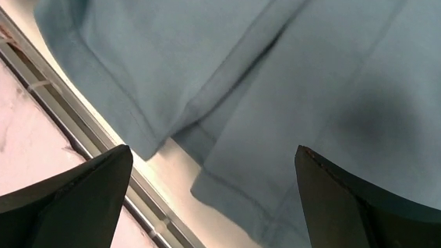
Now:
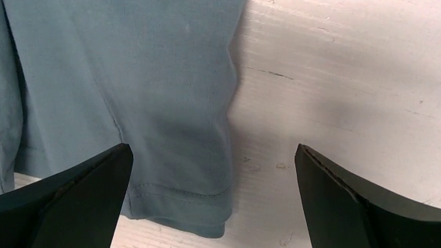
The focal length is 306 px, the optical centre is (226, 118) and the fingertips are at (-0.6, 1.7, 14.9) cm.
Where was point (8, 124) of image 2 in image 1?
[206, 103]
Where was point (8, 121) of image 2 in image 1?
[208, 101]
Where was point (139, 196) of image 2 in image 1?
[277, 229]
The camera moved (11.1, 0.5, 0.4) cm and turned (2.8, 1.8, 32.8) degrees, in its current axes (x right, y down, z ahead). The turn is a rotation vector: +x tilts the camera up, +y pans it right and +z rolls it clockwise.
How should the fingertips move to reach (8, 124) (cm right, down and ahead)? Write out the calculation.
Same point in image 1: (206, 103)
Lens distortion: small
Corrected for the turn = (206, 103) rotated by (-2.8, -1.8, -32.8) degrees = (196, 133)
Disparity in x = 196 − 8 = 188 px
Pixels from centre = 196 − 226 = -30 px
Depth = (focal length × move right − pixels from centre × move ahead) ÷ disparity = (306 × 11.1 − (-30) × 0.4) ÷ 188 = (3396.6 − (-12)) ÷ 188 = 3408.6 ÷ 188 = 18.1 cm
Right of the camera = (x − centre x) × depth ÷ focal length = (8 − 226) × 18.1 ÷ 306 = -12.9 cm
Down from the camera = (y − centre y) × depth ÷ focal length = (124 − 118) × 18.1 ÷ 306 = 0.4 cm
Offset = (right, down, depth) − fingertips = (-12.9, 0.4, 18.1) − (-0.6, 1.7, 14.9) = (-12.3, -1.3, 3.2) cm
Would closing now pinch that exact spot? no
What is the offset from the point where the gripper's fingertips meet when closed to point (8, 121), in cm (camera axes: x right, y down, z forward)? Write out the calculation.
Same point in image 1: (208, 101)
Lens distortion: small
Corrected for the turn = (208, 101) rotated by (-2.8, -1.8, -32.8) degrees = (197, 130)
Disparity in x = 197 − 8 = 189 px
Pixels from centre = 197 − 226 = -29 px
Depth = (focal length × move right − pixels from centre × move ahead) ÷ disparity = (306 × 11.1 − (-29) × 0.4) ÷ 189 = (3396.6 − (-11.6)) ÷ 189 = 3408.2 ÷ 189 = 18.0 cm
Right of the camera ≈ -13.0 cm
Down from the camera ≈ 0.2 cm
Offset = (right, down, depth) − fingertips = (-13.0, 0.2, 18.0) − (-0.6, 1.7, 14.9) = (-12.4, -1.5, 3.1) cm
Would closing now pinch that exact spot? no
